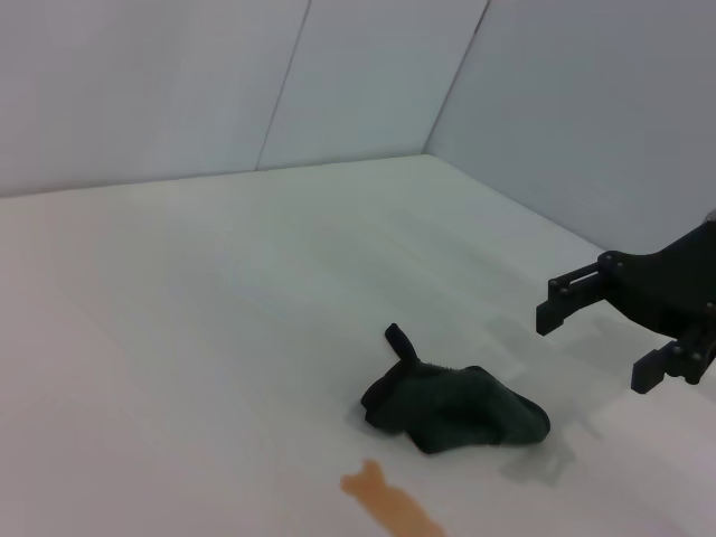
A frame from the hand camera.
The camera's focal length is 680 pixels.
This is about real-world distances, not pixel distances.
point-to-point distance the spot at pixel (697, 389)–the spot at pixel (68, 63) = 61.4 cm
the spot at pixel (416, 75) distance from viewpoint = 87.0 cm
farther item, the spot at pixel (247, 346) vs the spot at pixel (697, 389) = The spot at pixel (697, 389)
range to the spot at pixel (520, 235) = 86.5 cm
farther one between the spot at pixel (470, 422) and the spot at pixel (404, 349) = The spot at pixel (404, 349)
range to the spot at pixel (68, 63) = 47.1 cm
